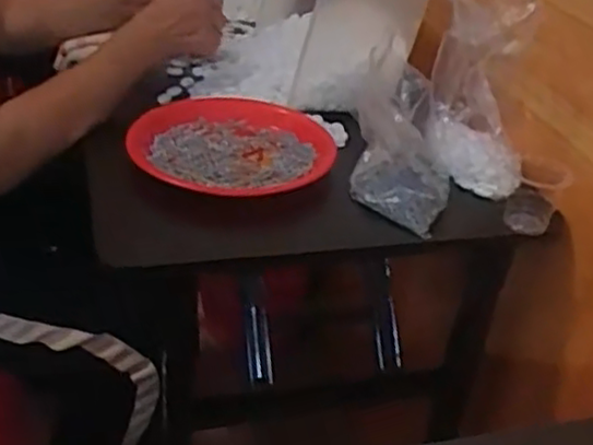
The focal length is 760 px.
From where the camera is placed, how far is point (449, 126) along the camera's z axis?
3.084ft

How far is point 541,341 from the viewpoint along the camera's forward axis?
36.59 inches

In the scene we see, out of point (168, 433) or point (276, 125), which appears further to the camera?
point (168, 433)

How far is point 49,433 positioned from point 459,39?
812 mm

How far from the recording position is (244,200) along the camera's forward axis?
0.830 metres

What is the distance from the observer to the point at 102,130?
0.926 meters

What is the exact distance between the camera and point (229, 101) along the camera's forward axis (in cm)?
103.7

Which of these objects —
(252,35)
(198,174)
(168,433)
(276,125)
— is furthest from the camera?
(252,35)

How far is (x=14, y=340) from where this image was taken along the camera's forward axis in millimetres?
948

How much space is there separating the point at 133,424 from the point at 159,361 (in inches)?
6.58

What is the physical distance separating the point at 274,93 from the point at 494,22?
335 mm

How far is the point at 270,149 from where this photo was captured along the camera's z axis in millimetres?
947

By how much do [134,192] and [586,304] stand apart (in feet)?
1.735

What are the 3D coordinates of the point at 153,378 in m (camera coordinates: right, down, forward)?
(-0.182, 0.199, 0.963)

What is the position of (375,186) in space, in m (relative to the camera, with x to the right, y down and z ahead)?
(0.086, -0.040, 0.840)

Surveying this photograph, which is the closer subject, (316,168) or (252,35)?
(316,168)

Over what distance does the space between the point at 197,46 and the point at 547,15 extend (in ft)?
1.472

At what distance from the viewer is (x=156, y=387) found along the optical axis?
0.977 metres

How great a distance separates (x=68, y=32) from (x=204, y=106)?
36.3 cm

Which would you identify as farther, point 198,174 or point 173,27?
point 173,27

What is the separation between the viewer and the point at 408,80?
856mm

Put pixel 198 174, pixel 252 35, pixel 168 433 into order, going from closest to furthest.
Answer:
pixel 198 174 → pixel 168 433 → pixel 252 35

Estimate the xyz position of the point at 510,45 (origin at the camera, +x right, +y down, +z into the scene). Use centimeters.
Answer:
(24.3, -20.1, 87.6)
